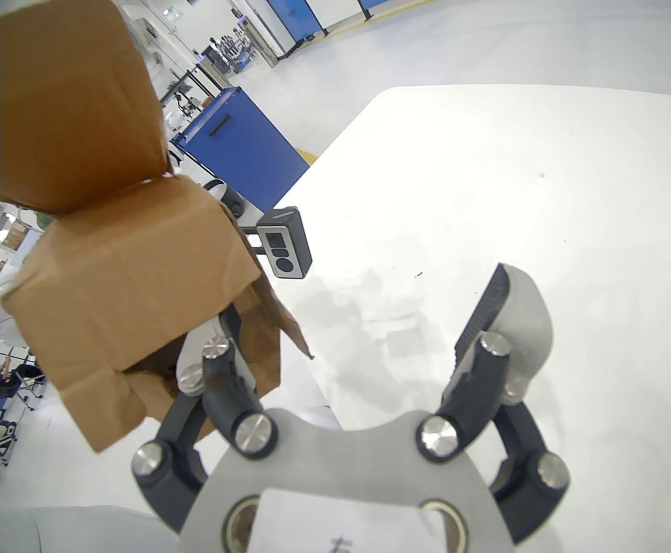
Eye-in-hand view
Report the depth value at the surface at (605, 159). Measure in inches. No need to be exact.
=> 12 in
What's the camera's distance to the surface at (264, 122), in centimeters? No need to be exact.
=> 128 cm
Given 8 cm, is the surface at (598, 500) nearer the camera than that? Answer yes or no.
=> no
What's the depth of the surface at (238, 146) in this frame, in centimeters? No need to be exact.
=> 127 cm
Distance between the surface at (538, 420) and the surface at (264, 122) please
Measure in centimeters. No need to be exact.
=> 151 cm
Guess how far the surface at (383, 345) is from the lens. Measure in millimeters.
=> 331 mm
